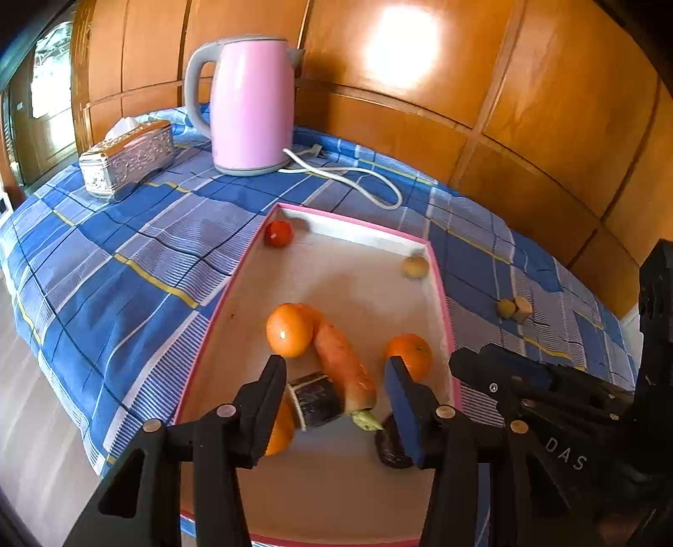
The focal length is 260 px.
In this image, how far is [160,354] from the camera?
0.165 metres

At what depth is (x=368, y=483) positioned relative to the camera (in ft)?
0.464

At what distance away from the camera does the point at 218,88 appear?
270mm

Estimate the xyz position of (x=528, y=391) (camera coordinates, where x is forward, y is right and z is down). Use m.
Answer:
(0.082, 0.083, 0.042)

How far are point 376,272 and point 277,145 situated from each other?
27.4 centimetres

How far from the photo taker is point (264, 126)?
0.328m

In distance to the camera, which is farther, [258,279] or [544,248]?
[544,248]

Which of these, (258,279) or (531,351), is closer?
(258,279)

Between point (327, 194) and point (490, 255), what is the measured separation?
0.946 feet

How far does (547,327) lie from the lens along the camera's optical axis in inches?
11.63

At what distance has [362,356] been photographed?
8.21 inches

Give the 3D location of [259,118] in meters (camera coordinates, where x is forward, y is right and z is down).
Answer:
(0.316, -0.114, -0.266)

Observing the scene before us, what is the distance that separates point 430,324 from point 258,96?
385 mm

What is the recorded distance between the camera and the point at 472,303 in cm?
29.1

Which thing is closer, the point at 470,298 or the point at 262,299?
the point at 262,299

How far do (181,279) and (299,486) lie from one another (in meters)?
0.208

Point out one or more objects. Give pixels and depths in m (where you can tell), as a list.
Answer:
- silver tissue box [125,157]
- pink kettle [252,105]: 0.295 m
- carrot [343,361]: 0.171 m
- white cord [396,197]
- small pale potato [414,267]: 0.272 m
- tomato [278,234]: 0.255 m

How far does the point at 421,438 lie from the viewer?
68mm
